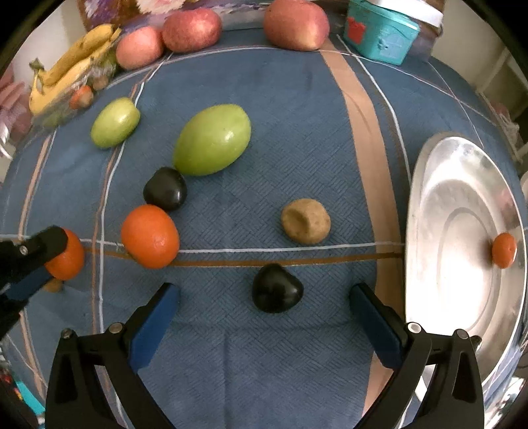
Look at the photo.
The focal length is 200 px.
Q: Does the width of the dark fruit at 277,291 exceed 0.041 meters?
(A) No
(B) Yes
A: A
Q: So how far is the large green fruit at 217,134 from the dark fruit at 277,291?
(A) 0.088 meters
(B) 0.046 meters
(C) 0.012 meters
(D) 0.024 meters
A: A
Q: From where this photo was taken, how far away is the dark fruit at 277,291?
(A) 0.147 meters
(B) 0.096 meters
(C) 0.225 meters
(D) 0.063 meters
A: B
